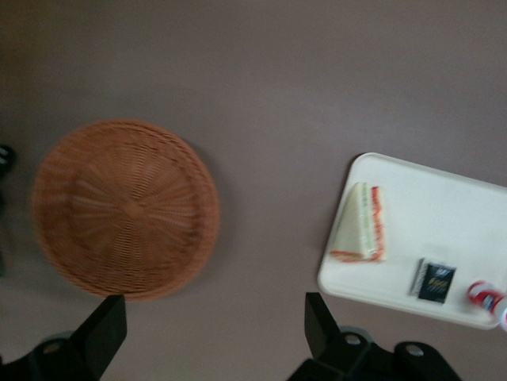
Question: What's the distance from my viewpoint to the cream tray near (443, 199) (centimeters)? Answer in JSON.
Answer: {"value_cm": 55.6}

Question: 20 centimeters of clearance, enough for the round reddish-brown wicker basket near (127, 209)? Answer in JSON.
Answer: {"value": false}

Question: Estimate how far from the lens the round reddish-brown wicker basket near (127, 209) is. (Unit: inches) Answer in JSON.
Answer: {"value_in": 20.5}

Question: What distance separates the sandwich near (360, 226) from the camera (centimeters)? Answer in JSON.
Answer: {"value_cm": 48.8}

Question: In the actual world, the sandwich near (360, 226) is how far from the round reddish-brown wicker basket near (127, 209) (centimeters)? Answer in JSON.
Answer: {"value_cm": 38.5}

